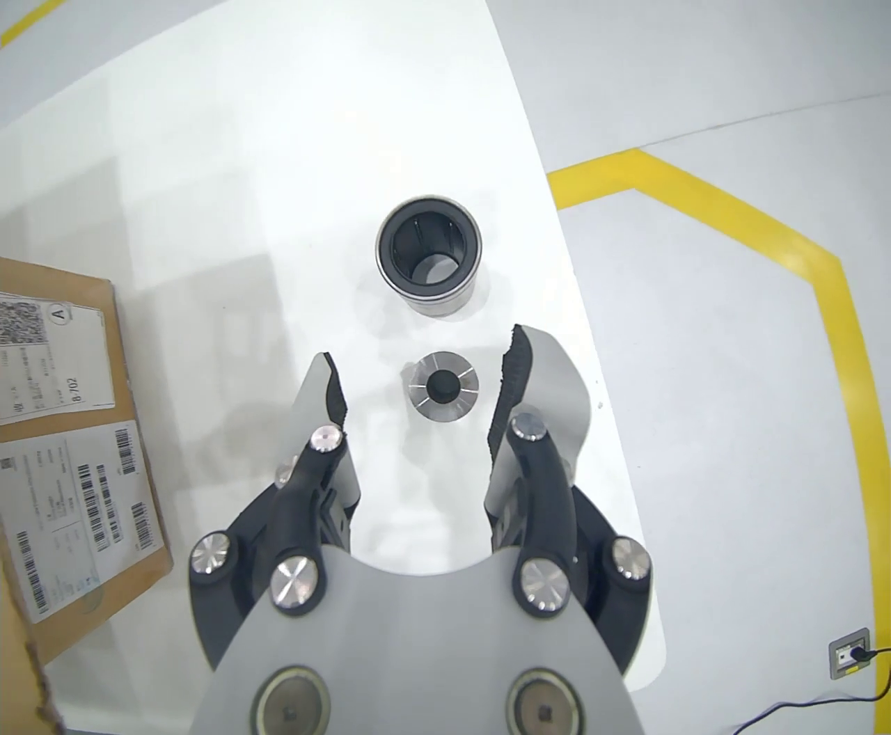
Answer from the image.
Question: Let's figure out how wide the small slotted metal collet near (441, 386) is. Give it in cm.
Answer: 3.7 cm.

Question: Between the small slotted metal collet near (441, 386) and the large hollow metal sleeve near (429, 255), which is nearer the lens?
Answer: The small slotted metal collet.

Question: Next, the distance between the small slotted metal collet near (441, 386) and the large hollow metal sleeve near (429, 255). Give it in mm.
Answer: 90 mm.

